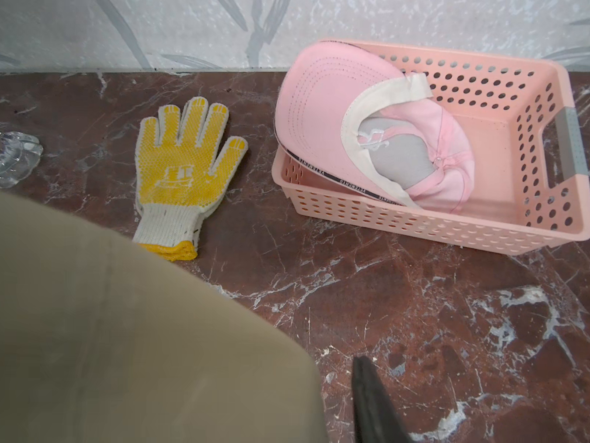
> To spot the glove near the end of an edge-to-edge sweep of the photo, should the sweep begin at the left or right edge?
right
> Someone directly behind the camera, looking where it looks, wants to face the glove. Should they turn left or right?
left
